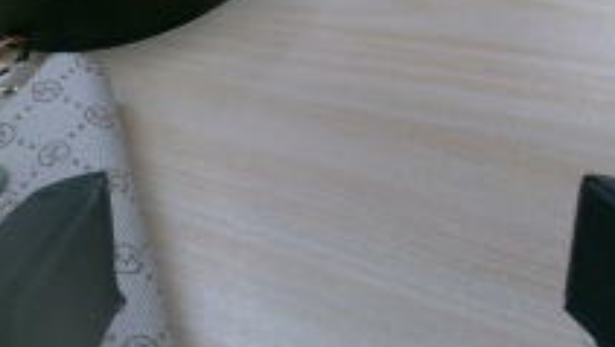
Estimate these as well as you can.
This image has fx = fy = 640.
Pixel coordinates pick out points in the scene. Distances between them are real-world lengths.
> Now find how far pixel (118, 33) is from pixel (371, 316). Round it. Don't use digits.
Thirteen centimetres
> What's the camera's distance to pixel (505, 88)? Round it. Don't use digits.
Nineteen centimetres
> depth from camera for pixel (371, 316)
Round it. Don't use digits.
Sixteen centimetres
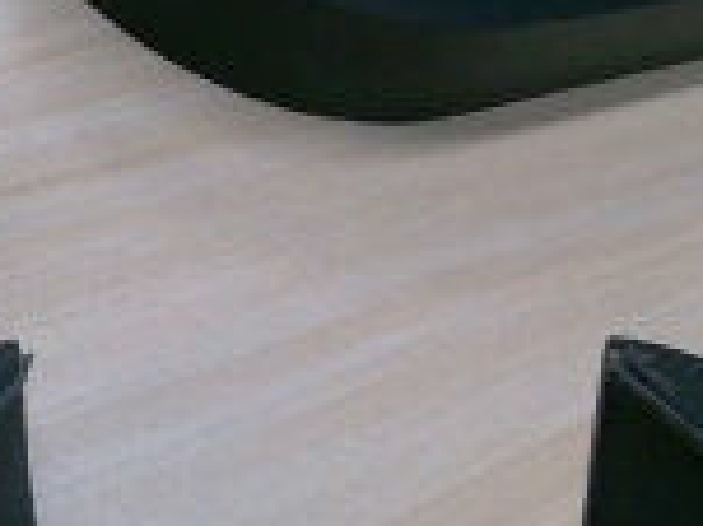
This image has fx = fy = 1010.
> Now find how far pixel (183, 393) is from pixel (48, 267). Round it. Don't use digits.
Three centimetres
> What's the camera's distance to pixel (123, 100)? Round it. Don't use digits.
Twenty centimetres
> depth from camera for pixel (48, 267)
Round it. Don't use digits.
Seventeen centimetres
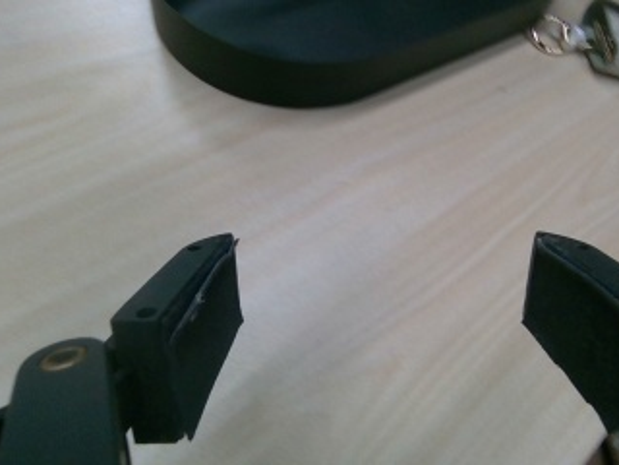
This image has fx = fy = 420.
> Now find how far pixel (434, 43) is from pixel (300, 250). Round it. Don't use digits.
Fourteen centimetres
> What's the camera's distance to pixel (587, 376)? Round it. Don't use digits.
Eight centimetres
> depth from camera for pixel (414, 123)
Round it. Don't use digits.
Twenty-two centimetres
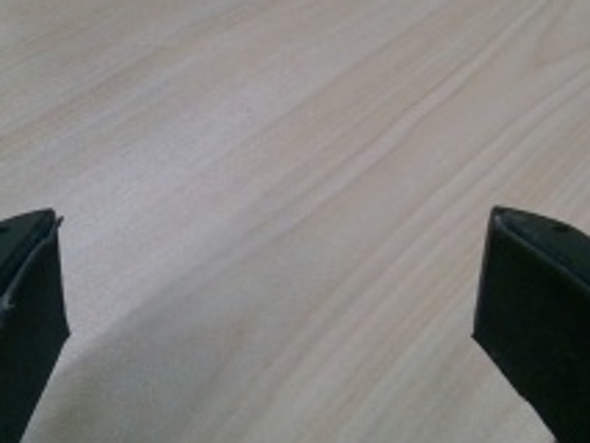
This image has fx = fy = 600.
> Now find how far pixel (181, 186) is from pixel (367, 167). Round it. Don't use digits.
Five centimetres
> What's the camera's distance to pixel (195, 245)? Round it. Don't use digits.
Fifteen centimetres
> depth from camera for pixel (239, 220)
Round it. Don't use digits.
Sixteen centimetres
